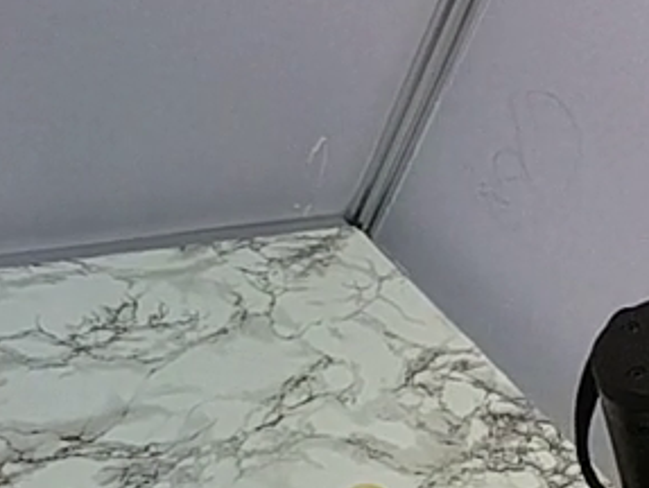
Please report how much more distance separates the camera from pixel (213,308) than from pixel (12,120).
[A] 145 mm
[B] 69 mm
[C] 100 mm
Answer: [C]
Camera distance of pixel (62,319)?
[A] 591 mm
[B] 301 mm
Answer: [A]
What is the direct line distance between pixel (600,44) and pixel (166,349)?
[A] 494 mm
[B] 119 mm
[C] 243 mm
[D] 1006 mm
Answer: [A]
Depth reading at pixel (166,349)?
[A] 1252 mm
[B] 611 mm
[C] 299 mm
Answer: [B]
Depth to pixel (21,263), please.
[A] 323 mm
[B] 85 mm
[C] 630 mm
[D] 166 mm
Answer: [C]
